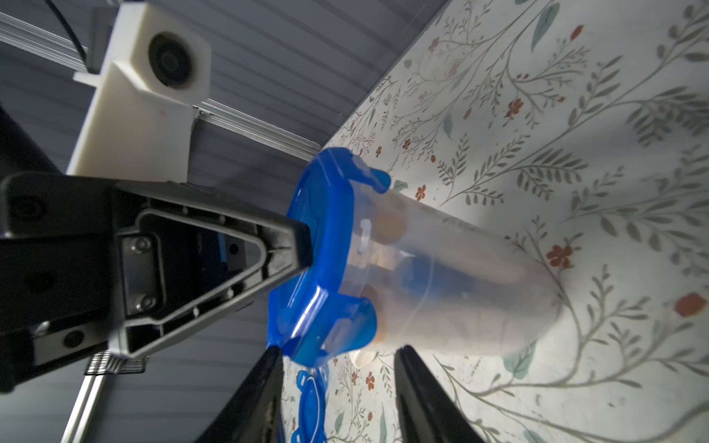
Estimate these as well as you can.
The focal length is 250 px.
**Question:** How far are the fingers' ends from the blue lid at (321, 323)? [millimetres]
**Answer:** Approximately 23mm

